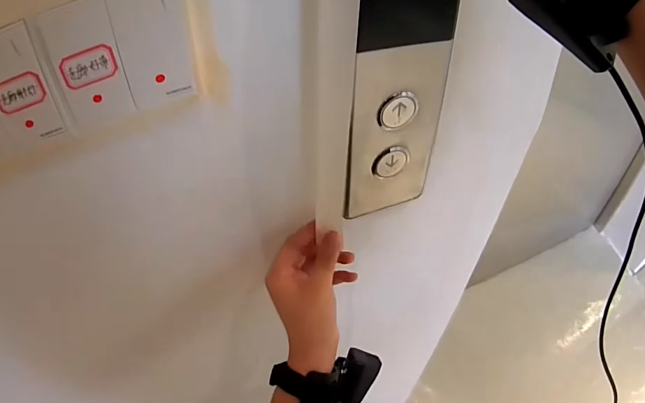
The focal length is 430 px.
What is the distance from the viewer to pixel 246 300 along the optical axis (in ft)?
1.478

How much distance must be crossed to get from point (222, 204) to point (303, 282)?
0.321 ft

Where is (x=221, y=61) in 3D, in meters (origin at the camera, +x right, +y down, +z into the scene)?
(-0.063, -0.087, 0.251)

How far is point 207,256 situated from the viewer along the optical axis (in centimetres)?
38.4

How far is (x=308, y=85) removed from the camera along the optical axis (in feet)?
0.922

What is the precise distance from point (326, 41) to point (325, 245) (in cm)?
19.3

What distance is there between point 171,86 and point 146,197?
0.101 meters

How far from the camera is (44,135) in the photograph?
8.70 inches

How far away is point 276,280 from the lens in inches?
14.58

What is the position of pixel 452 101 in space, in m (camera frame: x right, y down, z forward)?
(0.109, -0.084, 0.342)

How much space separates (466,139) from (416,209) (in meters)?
0.100

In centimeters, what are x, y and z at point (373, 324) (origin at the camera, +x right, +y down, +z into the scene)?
(7.8, 19.0, 64.1)

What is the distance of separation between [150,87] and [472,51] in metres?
0.234

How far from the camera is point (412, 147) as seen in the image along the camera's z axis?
0.367m

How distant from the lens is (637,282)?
1897 mm

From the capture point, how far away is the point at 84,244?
0.312 meters

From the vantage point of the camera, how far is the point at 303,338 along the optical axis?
0.348 meters
